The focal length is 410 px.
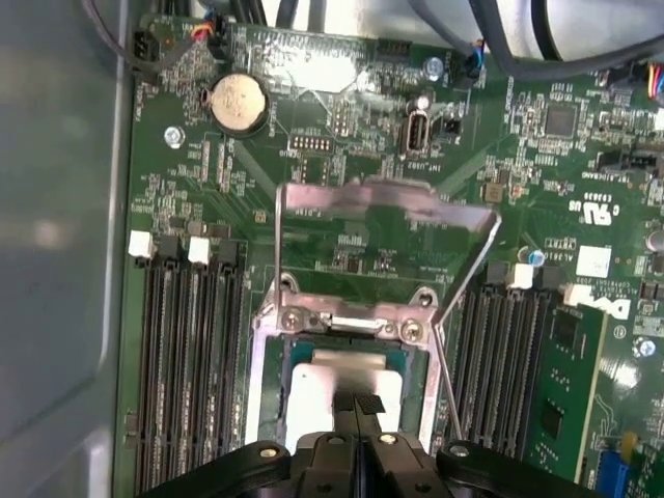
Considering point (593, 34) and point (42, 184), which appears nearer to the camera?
point (42, 184)

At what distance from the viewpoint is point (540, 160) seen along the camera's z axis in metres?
0.160

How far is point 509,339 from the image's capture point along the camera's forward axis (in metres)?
0.164

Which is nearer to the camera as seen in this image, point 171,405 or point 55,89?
point 55,89

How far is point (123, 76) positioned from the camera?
0.148 m

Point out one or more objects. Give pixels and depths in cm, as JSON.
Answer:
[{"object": "cpu", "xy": [317, 379], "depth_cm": 15.8}, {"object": "socket", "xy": [341, 317], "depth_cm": 14.9}, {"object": "motherboard", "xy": [488, 156], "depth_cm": 16.0}]

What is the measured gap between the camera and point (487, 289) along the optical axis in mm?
155

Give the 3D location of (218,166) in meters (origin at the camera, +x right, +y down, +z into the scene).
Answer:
(-0.043, -0.034, 0.158)

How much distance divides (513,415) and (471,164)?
103 mm

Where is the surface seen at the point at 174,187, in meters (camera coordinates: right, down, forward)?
(-0.060, -0.026, 0.158)

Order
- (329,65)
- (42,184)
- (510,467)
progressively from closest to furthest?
1. (510,467)
2. (42,184)
3. (329,65)

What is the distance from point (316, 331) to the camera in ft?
0.526

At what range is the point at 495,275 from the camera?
147mm

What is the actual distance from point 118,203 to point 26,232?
1.90 inches

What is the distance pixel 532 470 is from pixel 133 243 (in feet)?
0.441

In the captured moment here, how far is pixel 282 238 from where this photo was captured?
0.159 metres

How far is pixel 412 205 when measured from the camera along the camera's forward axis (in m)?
0.160

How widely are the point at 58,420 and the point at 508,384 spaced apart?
164 mm
